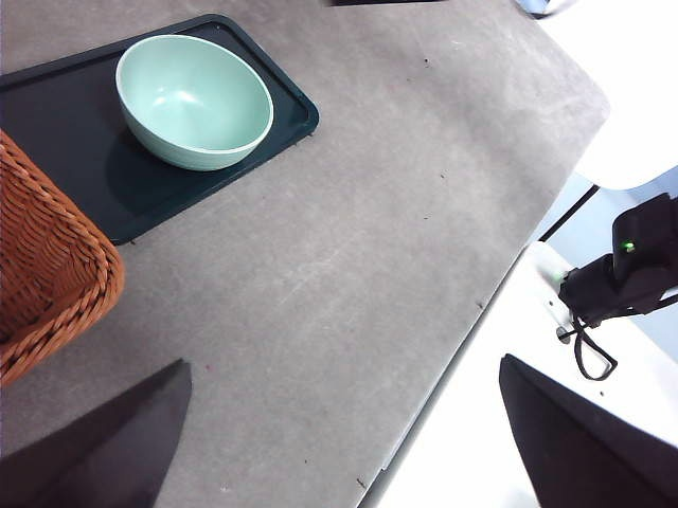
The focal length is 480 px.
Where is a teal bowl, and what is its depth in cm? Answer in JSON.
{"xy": [196, 105], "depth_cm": 44.0}
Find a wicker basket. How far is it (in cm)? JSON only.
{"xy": [61, 272], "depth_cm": 30.2}
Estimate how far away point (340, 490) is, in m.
0.349
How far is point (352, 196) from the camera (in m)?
0.486
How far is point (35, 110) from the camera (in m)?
0.376
